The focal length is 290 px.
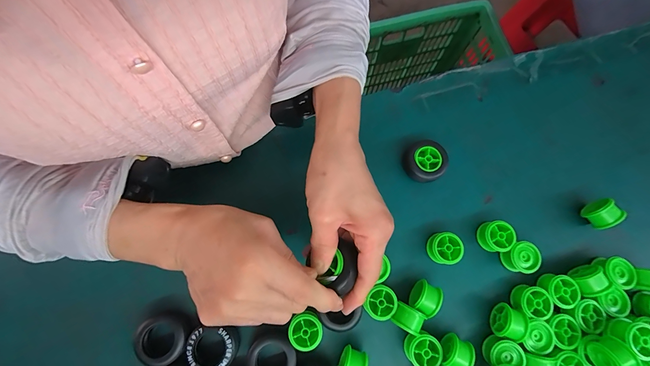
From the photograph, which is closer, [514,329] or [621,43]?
[514,329]

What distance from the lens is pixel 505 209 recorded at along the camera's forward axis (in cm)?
35.0

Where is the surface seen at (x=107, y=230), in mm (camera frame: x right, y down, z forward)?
(-178, 39, 233)

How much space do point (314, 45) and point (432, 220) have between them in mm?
237

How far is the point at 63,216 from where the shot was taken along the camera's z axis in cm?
23.2

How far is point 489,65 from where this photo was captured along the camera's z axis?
1.298ft

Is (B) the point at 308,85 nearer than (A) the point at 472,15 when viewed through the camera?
Yes

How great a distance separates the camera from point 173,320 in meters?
0.30

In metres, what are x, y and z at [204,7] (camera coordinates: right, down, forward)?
(-0.076, -0.111, 0.180)

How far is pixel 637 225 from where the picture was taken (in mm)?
365

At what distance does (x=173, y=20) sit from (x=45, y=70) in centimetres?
7.5

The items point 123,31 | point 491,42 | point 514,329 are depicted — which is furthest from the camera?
point 491,42

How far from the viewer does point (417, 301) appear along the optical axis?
29.7 cm

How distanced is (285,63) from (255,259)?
0.21 m

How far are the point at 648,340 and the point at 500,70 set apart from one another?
1.108 feet

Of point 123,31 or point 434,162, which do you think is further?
point 434,162

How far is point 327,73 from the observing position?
251 mm

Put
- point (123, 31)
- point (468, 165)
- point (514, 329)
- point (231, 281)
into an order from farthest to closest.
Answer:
point (468, 165), point (514, 329), point (231, 281), point (123, 31)

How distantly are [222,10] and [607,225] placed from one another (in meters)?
0.45

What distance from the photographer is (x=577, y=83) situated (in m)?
0.39

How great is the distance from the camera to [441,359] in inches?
11.39

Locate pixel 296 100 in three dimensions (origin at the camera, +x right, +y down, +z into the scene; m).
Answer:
(-0.028, -0.081, 0.282)

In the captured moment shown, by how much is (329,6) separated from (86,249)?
0.983ft
